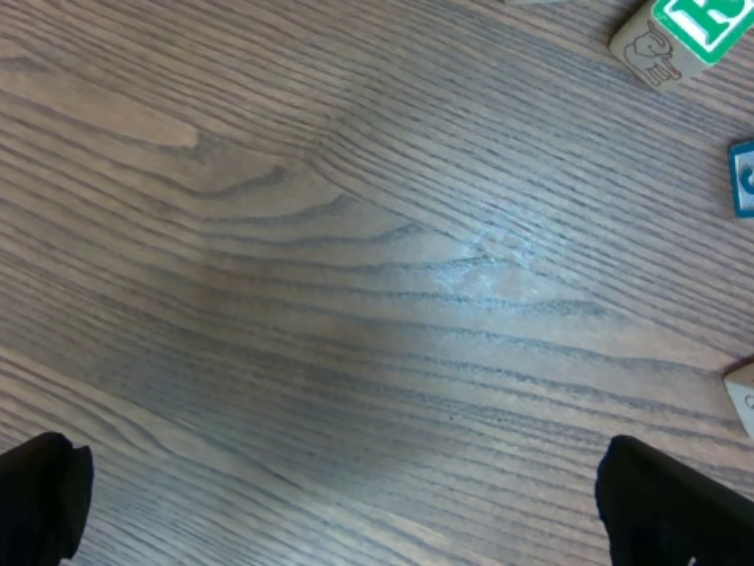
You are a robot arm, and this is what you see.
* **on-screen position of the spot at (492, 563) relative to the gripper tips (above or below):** below
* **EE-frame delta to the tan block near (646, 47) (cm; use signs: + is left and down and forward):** -12.2, -6.8, 14.1
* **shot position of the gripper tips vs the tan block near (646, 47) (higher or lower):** lower
